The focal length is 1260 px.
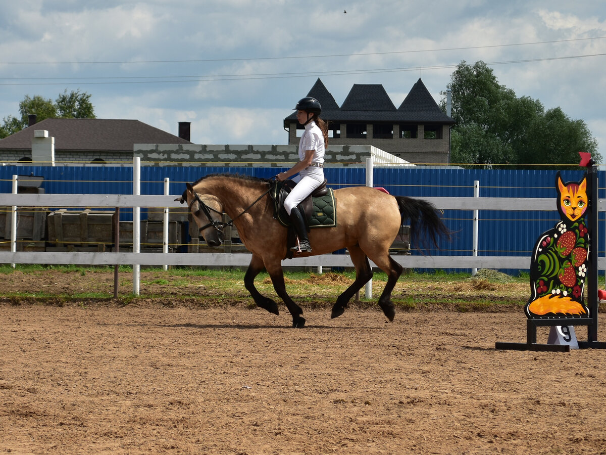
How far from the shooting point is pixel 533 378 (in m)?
9.30

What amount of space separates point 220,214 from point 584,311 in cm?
482

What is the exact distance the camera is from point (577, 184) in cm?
1197

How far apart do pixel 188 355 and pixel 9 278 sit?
47.9ft

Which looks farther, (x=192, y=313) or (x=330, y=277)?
(x=330, y=277)

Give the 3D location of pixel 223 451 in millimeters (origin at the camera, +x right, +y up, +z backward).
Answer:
(-384, -1082, -6066)

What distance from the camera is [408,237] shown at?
1144 inches

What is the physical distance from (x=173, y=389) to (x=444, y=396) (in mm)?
1838

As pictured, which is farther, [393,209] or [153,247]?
[153,247]

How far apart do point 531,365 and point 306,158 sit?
4.94 meters

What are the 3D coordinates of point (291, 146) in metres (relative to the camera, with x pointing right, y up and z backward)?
(-0.42, 2.86, -44.66)

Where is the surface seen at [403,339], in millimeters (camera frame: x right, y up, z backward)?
(1035, -1155, -12969)

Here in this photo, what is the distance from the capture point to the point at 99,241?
31.1 m

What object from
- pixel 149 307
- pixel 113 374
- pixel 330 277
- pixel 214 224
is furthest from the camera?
pixel 330 277

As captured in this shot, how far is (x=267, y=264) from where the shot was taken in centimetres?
1483

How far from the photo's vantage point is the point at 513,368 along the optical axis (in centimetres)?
1005

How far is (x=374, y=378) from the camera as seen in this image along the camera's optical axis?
366 inches

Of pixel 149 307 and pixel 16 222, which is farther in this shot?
pixel 16 222

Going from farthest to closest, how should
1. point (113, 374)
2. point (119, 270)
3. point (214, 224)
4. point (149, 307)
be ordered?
1. point (119, 270)
2. point (149, 307)
3. point (214, 224)
4. point (113, 374)

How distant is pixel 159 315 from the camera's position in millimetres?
16500

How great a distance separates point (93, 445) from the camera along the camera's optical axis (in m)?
6.29

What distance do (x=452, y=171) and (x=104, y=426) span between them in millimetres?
25272

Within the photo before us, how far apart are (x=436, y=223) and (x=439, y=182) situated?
52.2 feet
